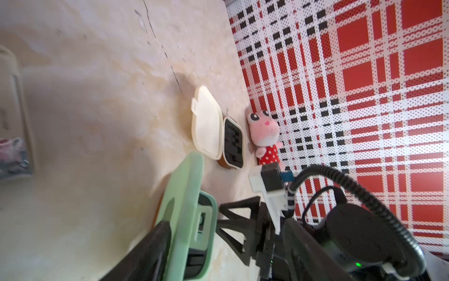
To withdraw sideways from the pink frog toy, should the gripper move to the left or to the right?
left
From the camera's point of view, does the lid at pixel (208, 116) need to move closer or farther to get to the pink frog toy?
farther
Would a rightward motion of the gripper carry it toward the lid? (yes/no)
No.
